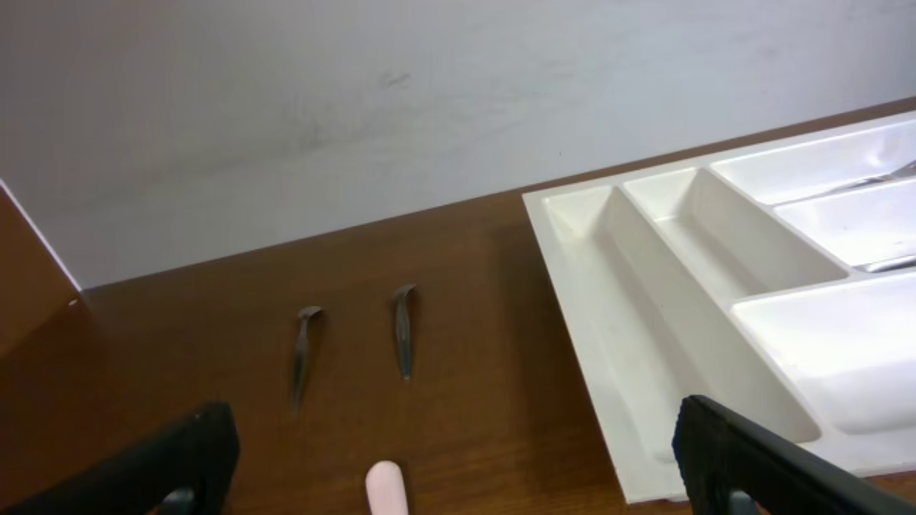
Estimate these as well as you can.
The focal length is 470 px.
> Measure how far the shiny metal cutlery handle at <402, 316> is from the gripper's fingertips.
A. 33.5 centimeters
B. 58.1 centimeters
A
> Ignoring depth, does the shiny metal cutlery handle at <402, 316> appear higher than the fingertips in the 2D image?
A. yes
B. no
A
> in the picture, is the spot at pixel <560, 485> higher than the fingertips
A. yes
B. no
B
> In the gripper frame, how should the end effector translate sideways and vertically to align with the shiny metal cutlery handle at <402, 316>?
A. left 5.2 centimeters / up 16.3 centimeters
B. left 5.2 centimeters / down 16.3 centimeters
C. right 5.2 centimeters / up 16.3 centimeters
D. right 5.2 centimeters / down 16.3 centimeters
B
